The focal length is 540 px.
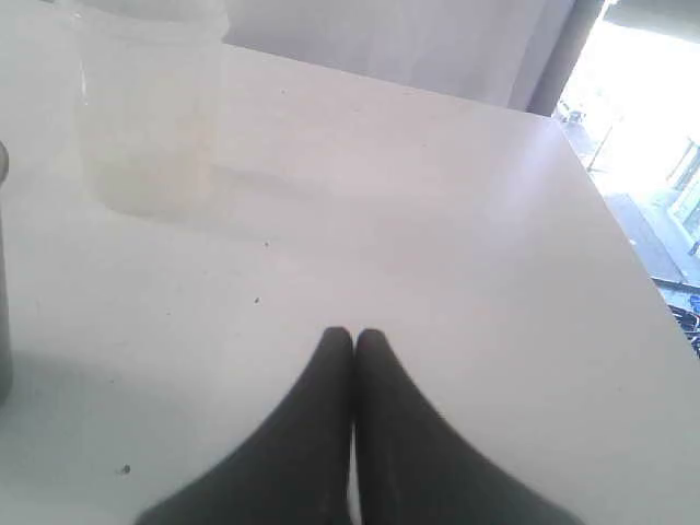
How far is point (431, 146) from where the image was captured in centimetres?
57.7

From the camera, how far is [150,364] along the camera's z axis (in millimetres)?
285

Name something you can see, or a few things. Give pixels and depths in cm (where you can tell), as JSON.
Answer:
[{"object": "steel tumbler", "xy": [0, 282]}, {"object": "frosted cup", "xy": [149, 104], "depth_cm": 32.8}]

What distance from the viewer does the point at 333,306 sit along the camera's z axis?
347mm

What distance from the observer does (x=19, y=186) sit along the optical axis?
379 millimetres

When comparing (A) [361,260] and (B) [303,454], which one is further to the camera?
(A) [361,260]

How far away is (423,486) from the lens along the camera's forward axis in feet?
0.208

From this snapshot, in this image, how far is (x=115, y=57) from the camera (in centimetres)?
30.6

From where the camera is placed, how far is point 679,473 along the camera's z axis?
0.299 meters

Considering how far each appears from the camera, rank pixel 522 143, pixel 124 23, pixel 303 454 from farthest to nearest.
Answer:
pixel 522 143, pixel 124 23, pixel 303 454

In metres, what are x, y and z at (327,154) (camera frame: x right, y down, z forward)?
(-0.020, -0.081, 0.512)

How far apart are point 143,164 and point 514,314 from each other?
0.272m

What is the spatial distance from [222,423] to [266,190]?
0.715 ft

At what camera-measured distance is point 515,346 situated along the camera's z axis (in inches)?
13.92

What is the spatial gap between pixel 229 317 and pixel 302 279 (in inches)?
2.37

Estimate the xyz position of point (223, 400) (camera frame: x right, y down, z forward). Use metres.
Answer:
(-0.064, 0.082, 0.276)

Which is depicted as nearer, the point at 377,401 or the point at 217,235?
the point at 377,401

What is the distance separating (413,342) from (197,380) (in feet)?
0.431
